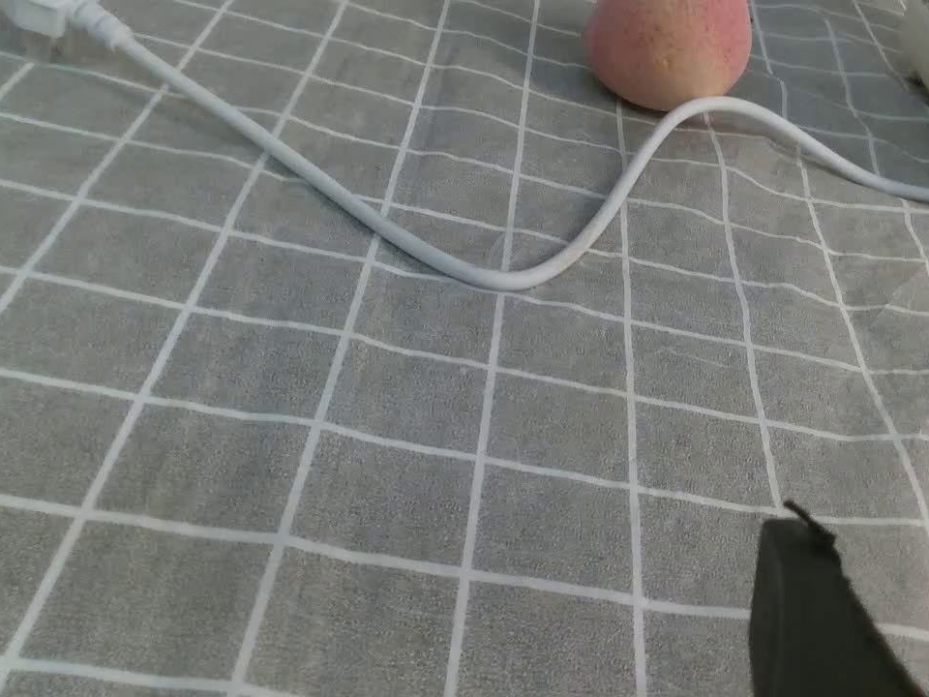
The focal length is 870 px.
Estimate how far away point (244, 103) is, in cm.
34.1
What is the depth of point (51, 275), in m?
0.250
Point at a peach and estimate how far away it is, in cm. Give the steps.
Location: (666, 45)
Opposite edges: (588, 55), (749, 55)
Span in pixels = 749 − 588 = 161 px
Real span ≈ 7.5 cm
Distance from the camera = focal length × real span ÷ span in pixels = 870 × 7.5 ÷ 161 = 40.5 cm
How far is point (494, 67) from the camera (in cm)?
42.9
